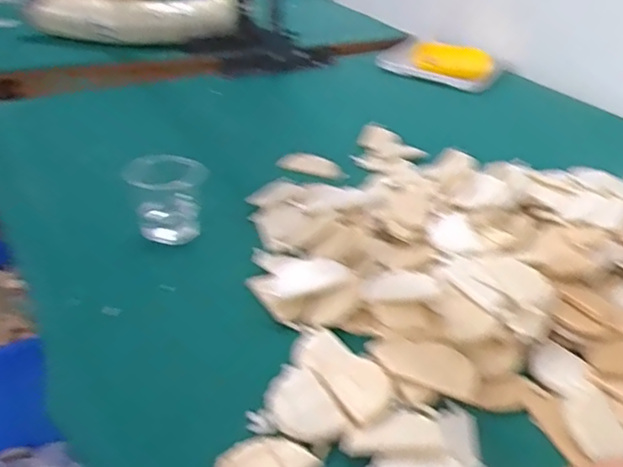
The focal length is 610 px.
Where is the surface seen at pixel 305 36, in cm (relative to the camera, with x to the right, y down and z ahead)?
(-0.8, -44.0, 134.1)

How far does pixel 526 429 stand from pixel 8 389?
789 mm

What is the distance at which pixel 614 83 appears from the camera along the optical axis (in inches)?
47.68

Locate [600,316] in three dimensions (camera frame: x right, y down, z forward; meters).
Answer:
(0.255, 0.073, 0.514)

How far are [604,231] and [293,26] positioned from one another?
88.7cm

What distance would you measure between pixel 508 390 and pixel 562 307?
0.300 ft

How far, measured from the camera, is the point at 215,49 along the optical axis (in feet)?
4.133

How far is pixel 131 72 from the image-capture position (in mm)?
1209

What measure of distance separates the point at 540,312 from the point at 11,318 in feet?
3.947

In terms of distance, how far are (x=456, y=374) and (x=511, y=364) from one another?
5.0 centimetres

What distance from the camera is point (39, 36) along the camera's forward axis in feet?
4.104

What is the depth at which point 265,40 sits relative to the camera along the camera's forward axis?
1.281 metres

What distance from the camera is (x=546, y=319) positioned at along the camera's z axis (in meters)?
0.500

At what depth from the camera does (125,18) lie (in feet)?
4.166

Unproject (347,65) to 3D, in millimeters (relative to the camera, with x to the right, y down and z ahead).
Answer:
(75, -331, 1175)

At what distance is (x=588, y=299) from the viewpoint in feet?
1.738

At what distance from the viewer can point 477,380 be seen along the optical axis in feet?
1.563
